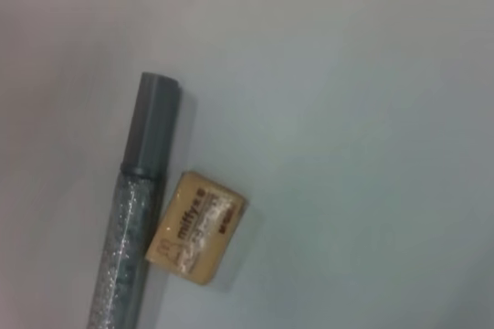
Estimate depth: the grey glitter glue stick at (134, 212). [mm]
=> ~181 mm
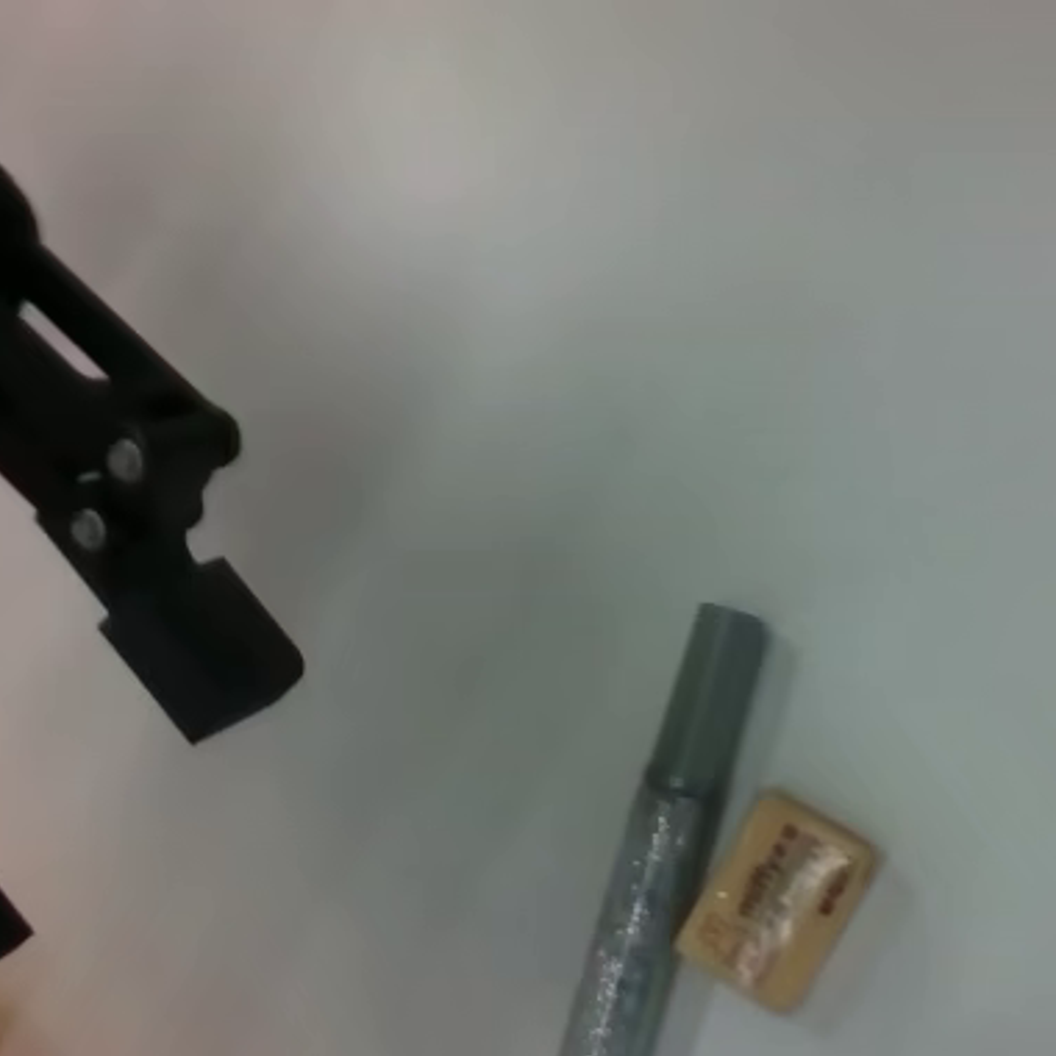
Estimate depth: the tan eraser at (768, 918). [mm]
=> ~284 mm
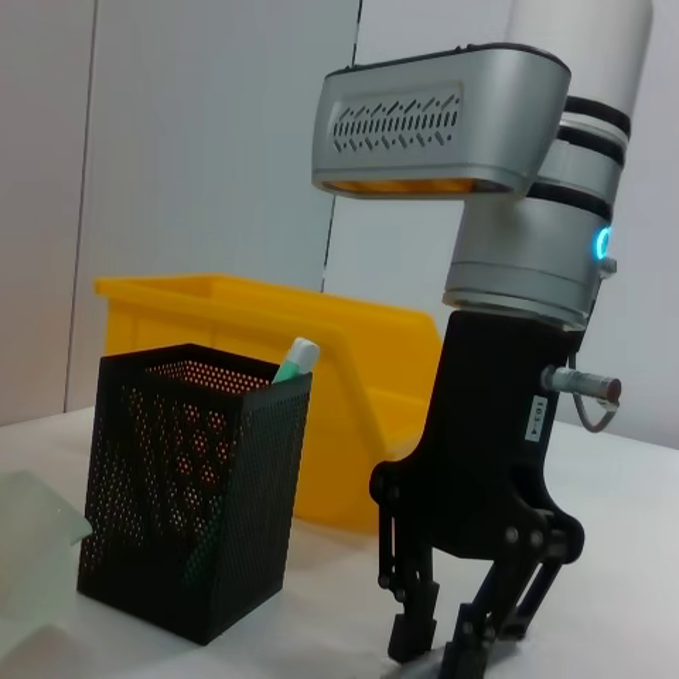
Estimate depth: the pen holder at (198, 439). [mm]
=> ~356 mm
